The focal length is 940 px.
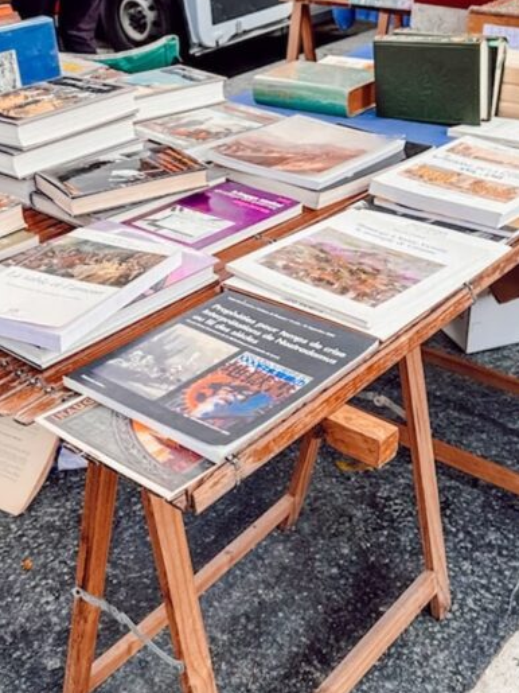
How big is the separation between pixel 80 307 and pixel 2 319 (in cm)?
11

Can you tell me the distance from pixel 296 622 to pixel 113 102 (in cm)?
119

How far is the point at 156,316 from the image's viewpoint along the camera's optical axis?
4.85 feet

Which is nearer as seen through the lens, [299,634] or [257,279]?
[257,279]

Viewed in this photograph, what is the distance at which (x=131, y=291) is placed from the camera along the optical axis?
143 centimetres

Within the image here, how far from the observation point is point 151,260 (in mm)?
1514

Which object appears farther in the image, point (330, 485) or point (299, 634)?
point (330, 485)

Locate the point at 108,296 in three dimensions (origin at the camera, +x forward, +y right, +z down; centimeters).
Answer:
(140, -22, -8)

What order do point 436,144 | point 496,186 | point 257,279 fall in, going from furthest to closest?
point 436,144 → point 496,186 → point 257,279

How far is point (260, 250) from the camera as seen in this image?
1.62 metres

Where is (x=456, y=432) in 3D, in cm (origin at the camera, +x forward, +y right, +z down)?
(265, 56, 24)

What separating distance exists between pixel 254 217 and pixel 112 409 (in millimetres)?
607

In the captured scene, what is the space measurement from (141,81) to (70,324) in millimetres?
1255

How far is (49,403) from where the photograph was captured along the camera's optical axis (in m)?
1.31

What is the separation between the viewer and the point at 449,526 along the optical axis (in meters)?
2.33

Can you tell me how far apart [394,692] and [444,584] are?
0.24 meters

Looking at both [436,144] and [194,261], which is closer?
[194,261]

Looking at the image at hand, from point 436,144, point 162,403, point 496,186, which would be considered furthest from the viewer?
point 436,144

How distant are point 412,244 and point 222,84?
100 cm

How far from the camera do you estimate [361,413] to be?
1446 mm

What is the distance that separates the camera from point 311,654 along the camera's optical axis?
202 cm

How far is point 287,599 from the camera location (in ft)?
7.09

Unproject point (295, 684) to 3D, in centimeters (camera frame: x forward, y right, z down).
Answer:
(195, 7, 67)
